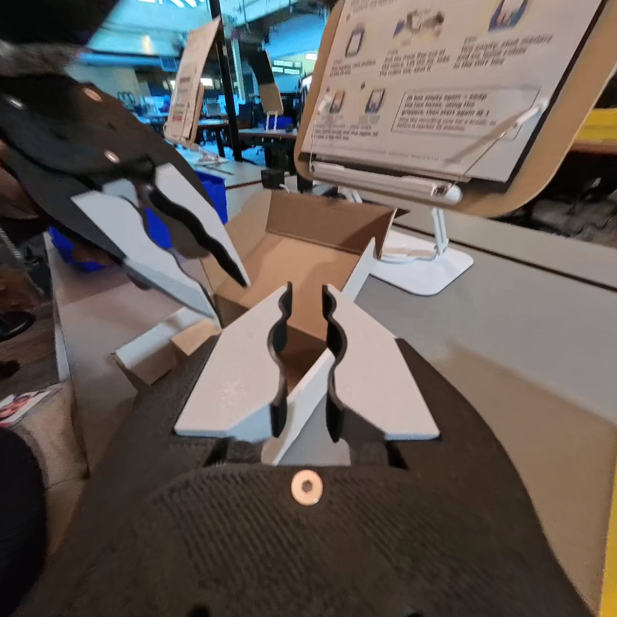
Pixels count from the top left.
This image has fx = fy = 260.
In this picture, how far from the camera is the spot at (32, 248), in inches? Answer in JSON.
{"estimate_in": 87.4}

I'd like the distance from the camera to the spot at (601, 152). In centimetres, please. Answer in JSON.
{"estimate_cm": 108.6}

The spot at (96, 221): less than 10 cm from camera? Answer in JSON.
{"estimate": false}

